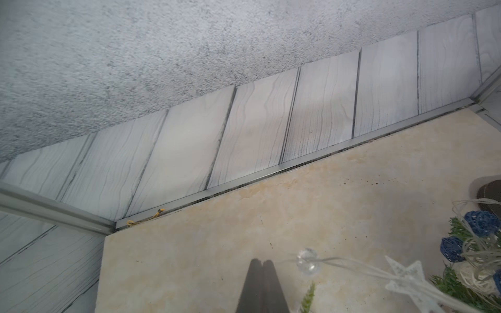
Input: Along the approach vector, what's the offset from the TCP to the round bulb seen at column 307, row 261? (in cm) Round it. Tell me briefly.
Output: Approximately 19 centimetres.
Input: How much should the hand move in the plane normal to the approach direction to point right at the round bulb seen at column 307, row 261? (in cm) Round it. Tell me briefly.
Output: Go 11 centimetres to the right and 25 centimetres down.
